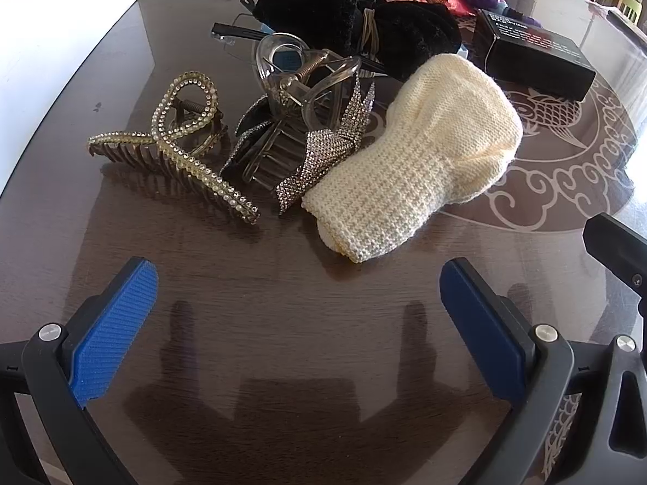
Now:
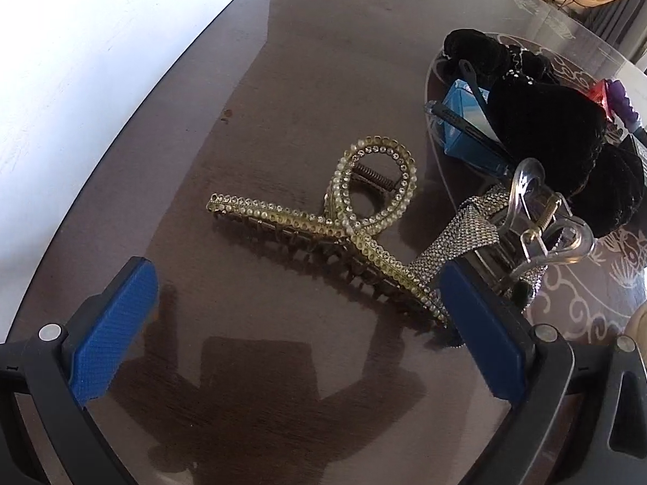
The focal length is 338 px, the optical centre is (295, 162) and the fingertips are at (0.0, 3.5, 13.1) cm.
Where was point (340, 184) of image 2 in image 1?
[158, 114]
